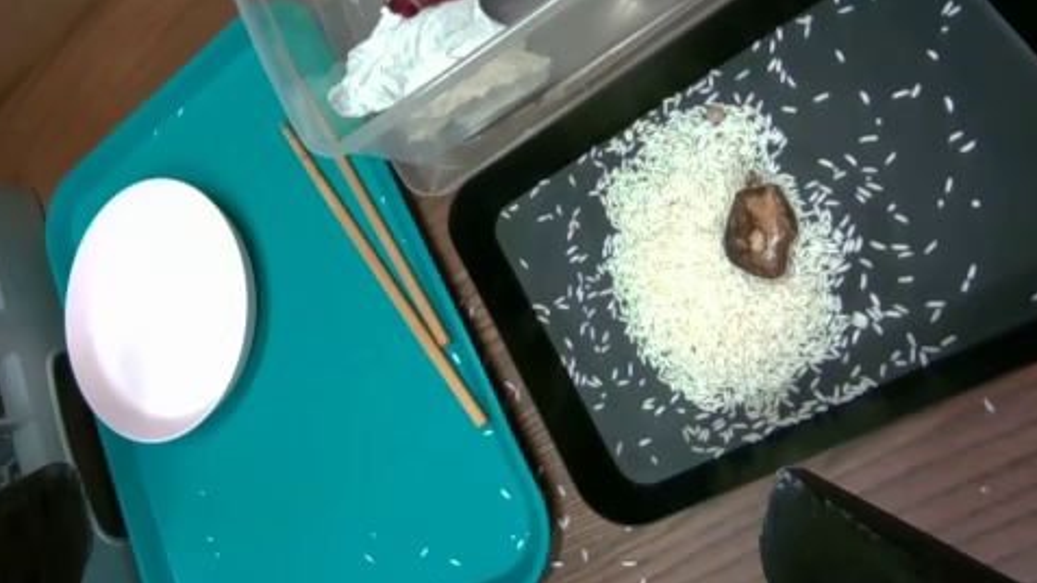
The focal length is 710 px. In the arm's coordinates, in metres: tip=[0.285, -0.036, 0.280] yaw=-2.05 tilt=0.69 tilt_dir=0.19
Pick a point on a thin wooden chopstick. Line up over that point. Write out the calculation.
Thin wooden chopstick: at (368, 251)
Spot straight below the gripper: (686, 365)
Error right in the picture: about -0.183 m
Error up in the picture: about 0.062 m
Picture right, in the arm's axes = (cos(yaw), sin(yaw)) = (cos(-2.05), sin(-2.05)) = (-0.461, -0.887)
Picture up, in the arm's axes = (-sin(yaw), cos(yaw)) = (0.887, -0.461)
Move = error right * picture right + error up * picture up = -0.183 * (-0.461, -0.887) + 0.062 * (0.887, -0.461) = (0.139, 0.134) m
New position = tip + move = (0.285, -0.036) + (0.139, 0.134) = (0.424, 0.098) m
Distance to move = sqrt(0.139^2 + 0.134^2) = 0.193 m
Lined up already (within 0.02 m)? 0.193 >= 0.02, so no
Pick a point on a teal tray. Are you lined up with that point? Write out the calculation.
Teal tray: at (333, 516)
Spot straight below the gripper: (686, 365)
Error right in the picture: about -0.208 m
Error up in the picture: about -0.100 m
Picture right, in the arm's axes = (cos(yaw), sin(yaw)) = (cos(-2.05), sin(-2.05)) = (-0.461, -0.887)
Picture up, in the arm's axes = (-sin(yaw), cos(yaw)) = (0.887, -0.461)
Move = error right * picture right + error up * picture up = -0.208 * (-0.461, -0.887) + (-0.100) * (0.887, -0.461) = (0.007, 0.231) m
New position = tip + move = (0.285, -0.036) + (0.007, 0.231) = (0.292, 0.195) m
Distance to move = sqrt(0.007^2 + 0.231^2) = 0.231 m
Lined up (within 0.02 m)? 0.231 >= 0.02, so no
